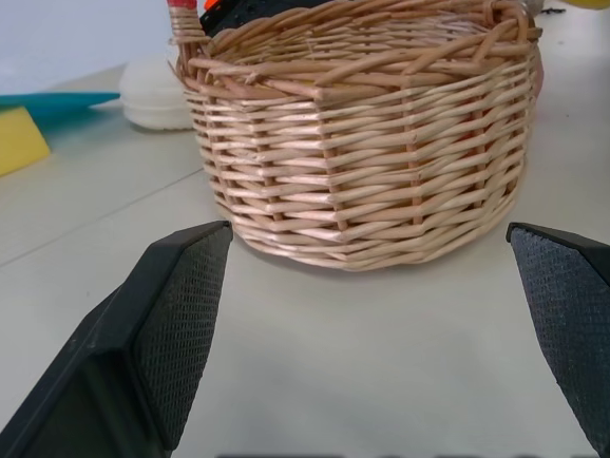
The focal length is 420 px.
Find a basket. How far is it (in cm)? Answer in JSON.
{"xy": [361, 126], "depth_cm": 17.8}
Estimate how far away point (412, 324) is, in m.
0.19
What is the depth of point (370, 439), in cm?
14.6
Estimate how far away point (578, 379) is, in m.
0.07
